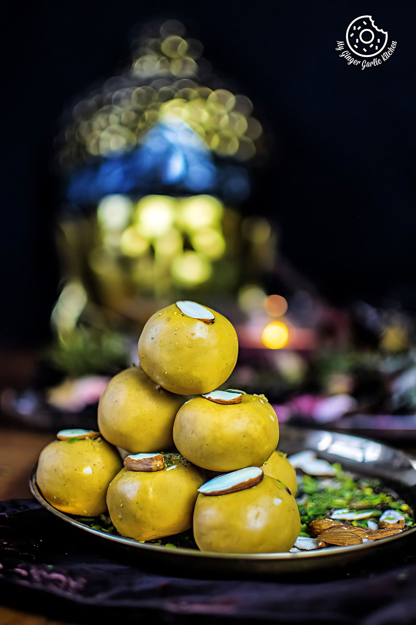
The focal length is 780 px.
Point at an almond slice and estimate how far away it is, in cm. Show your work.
Location: (232, 482)
Edges: (198, 491), (263, 473)
Span in pixels = sqrt((263 - 198)**2 + (491 - 473)**2) = 67 px
Real span ~ 2.4 cm
Depth = focal length * real span / span in pixels = 780 * 2.4 / 67 = 27.9 cm
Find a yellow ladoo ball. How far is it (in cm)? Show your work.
Location: (247, 521)
Edges: (193, 527), (298, 514)
Span in pixels = sqrt((298 - 193)**2 + (527 - 514)**2) = 106 px
Real span ~ 3.6 cm
Depth = focal length * real span / span in pixels = 780 * 3.6 / 106 = 26.5 cm
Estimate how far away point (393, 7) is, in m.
0.378
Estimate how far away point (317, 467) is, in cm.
35.4
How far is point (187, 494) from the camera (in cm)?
28.0
